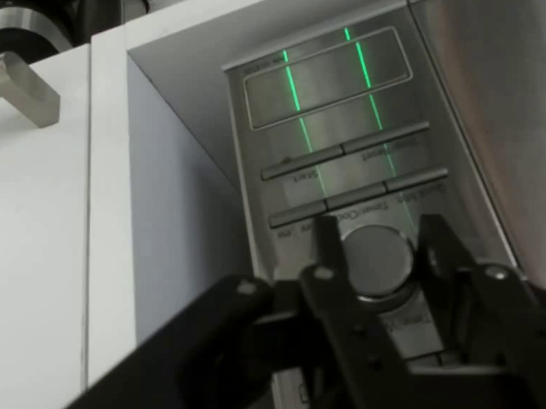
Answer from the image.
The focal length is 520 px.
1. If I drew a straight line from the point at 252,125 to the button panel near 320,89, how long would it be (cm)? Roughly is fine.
About 3 cm.
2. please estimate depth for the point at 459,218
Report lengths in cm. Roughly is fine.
About 18 cm.
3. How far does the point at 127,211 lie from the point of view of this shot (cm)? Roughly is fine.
About 21 cm.
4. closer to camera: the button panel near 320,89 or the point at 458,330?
The point at 458,330.
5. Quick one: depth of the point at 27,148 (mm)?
About 243 mm.
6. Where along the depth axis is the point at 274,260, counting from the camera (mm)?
About 193 mm.
